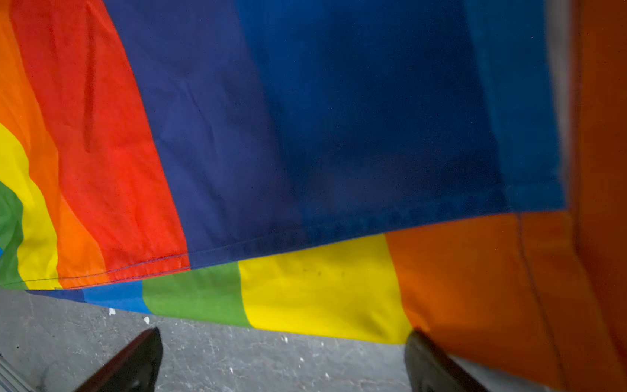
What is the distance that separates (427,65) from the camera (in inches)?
3.18

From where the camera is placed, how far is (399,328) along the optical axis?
4.17 inches

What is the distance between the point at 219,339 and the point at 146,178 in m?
0.103

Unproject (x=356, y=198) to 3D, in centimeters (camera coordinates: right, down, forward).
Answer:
(1.6, 0.1, 10.0)

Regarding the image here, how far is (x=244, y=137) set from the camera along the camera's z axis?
105 millimetres

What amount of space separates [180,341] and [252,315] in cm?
8.0

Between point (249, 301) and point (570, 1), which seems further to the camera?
point (249, 301)

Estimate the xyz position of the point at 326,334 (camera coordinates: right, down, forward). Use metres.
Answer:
(0.005, 0.061, 0.119)

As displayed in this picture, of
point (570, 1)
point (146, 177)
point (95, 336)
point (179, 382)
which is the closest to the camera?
point (570, 1)

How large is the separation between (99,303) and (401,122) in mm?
248

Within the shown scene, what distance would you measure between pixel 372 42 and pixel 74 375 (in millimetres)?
441

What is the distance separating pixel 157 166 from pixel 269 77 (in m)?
0.078

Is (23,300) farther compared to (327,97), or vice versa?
(23,300)

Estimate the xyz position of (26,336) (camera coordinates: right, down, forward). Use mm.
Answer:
(-426, 196, 323)

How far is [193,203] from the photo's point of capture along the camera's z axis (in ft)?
0.411

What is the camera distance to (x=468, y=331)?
9.7 centimetres

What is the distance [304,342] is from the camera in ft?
0.424

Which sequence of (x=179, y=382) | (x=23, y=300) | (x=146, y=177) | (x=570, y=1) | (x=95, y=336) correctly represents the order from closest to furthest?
(x=570, y=1)
(x=146, y=177)
(x=179, y=382)
(x=95, y=336)
(x=23, y=300)

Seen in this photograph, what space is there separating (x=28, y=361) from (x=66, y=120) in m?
0.455

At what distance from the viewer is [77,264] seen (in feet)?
0.573

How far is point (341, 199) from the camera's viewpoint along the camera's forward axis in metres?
0.102

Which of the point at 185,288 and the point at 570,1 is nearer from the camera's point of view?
the point at 570,1

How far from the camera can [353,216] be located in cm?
10.3
